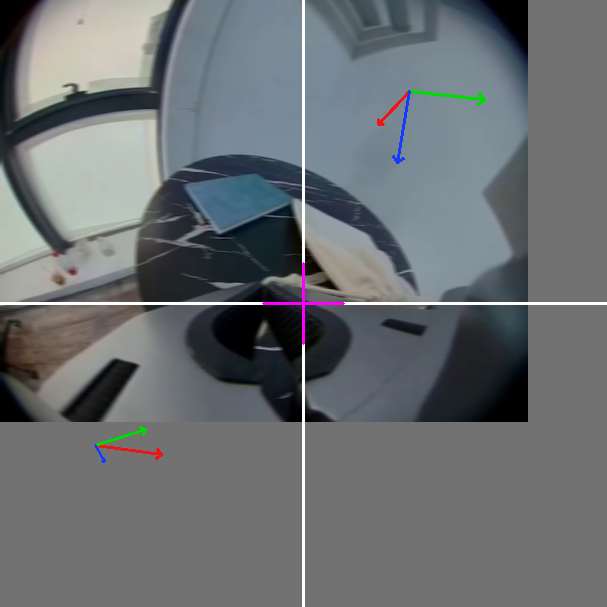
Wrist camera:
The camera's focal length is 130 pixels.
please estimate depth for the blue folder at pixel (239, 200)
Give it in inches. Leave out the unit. 10.6
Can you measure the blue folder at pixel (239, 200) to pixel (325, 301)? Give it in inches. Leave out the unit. 9.1
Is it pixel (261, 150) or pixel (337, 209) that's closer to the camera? pixel (337, 209)
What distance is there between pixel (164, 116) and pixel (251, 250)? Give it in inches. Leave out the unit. 22.1
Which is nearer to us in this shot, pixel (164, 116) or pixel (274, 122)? pixel (164, 116)
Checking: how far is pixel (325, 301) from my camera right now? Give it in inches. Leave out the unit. 2.6
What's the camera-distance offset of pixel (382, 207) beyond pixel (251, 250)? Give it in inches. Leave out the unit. 20.1
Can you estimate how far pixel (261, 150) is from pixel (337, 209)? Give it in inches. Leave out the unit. 19.2
